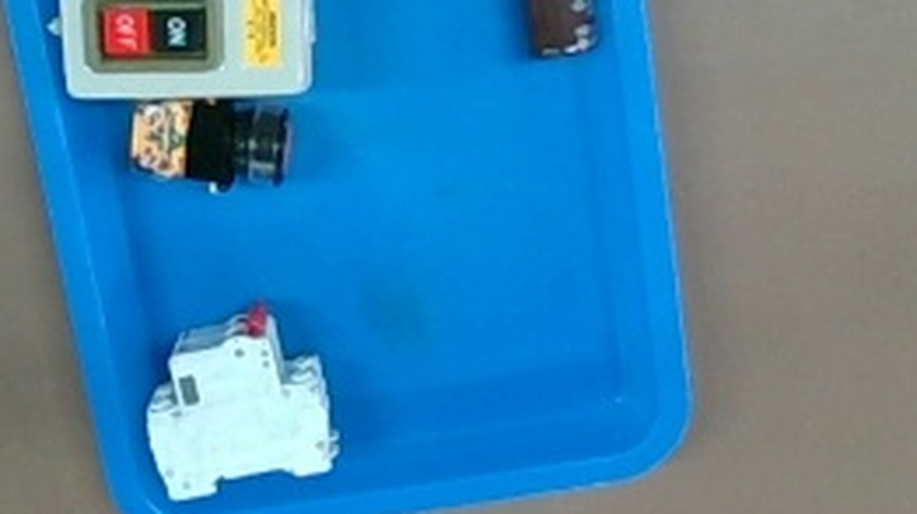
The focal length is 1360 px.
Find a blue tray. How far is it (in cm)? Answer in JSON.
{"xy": [467, 236], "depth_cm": 61.6}
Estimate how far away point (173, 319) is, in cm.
62.5
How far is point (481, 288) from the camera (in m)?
0.621
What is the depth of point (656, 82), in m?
0.602
